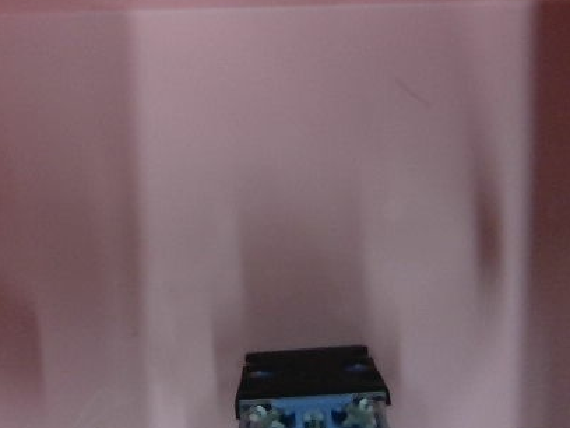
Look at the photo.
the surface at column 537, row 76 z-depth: 0.158 m.
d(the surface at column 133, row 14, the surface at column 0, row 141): 0.045 m.
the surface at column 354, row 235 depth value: 0.164 m.
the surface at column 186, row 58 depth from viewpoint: 0.156 m.
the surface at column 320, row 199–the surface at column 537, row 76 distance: 0.060 m.
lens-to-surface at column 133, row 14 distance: 0.154 m.
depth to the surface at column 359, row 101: 0.159 m.
